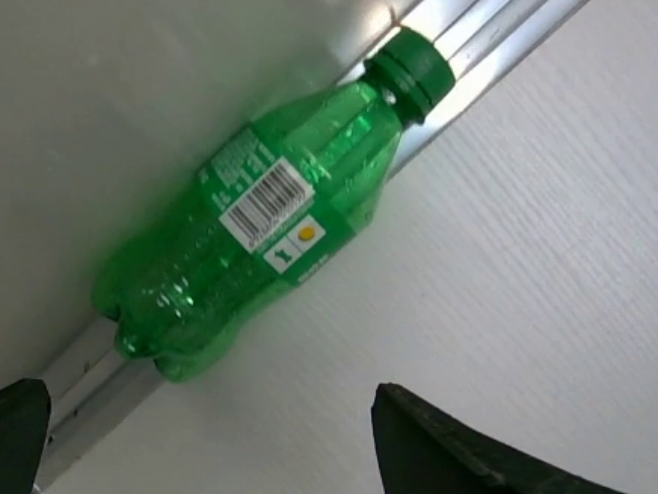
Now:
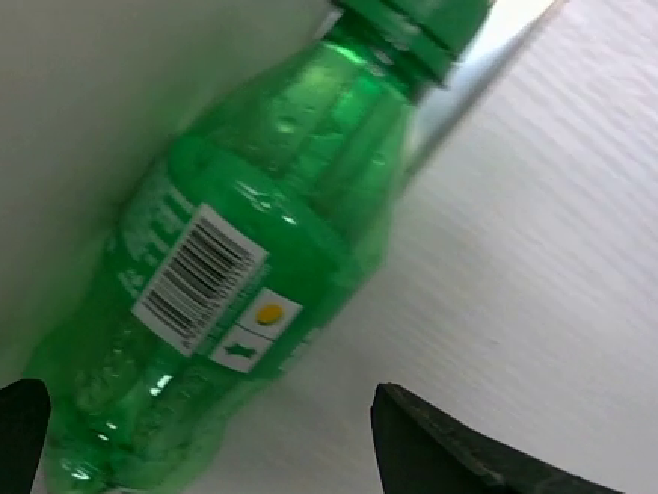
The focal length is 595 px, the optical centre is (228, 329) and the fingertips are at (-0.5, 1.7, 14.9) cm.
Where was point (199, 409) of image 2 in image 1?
[243, 296]
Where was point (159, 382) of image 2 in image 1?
[225, 265]
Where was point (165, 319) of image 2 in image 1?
[241, 226]
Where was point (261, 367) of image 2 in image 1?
[291, 272]
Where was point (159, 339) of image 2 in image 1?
[232, 239]
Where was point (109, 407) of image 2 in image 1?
[178, 282]
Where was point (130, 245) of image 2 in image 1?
[223, 178]
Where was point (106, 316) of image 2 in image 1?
[195, 223]
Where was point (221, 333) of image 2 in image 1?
[275, 240]
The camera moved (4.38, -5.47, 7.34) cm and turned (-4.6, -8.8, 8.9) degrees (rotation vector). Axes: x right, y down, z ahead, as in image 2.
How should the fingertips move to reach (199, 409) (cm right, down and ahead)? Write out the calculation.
In image 1: (243, 296)
Lens distortion: small
Without the rotation = (243, 296) rotated by (4.6, 8.8, -8.9) degrees = (326, 238)
Parallax in y = 238 - 409 = -171 px
Pixels from centre = 238 - 329 = -91 px
Depth = (focal length · move down - pixels from centre · move ahead) / parallax = (595 · (-5.47) - (-91) · 7.34) / (-171) = (-3254.65 - (-667.94)) / (-171) = -2586.71 / (-171) = 15.1 cm
Right of the camera = (x - centre x) · depth / focal length = (199 - 228) · 15.1 / 595 = -0.7 cm
Down from the camera = (y - centre y) · depth / focal length = (409 - 329) · 15.1 / 595 = 2.0 cm
Offset = (right, down, depth) - fingertips = (-0.7, 2.0, 15.1) - (-0.5, 1.7, 14.9) = (-0.2, 0.3, 0.2) cm
Would the fingertips close on that exact spot? yes
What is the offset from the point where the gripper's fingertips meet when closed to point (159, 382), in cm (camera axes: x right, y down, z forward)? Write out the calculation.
In image 1: (225, 265)
Lens distortion: small
Without the rotation = (225, 265) rotated by (4.6, 8.8, -8.9) degrees = (303, 209)
Parallax in y = 209 - 382 = -173 px
Pixels from centre = 209 - 329 = -120 px
Depth = (focal length · move down - pixels from centre · move ahead) / parallax = (595 · (-5.47) - (-120) · 7.34) / (-173) = (-3254.65 - (-880.8)) / (-173) = -2373.85 / (-173) = 13.7 cm
Right of the camera = (x - centre x) · depth / focal length = (159 - 228) · 13.7 / 595 = -1.6 cm
Down from the camera = (y - centre y) · depth / focal length = (382 - 329) · 13.7 / 595 = 1.2 cm
Offset = (right, down, depth) - fingertips = (-1.6, 1.2, 13.7) - (-0.5, 1.7, 14.9) = (-1.1, -0.5, -1.2) cm
Would the fingertips close on that exact spot? maybe
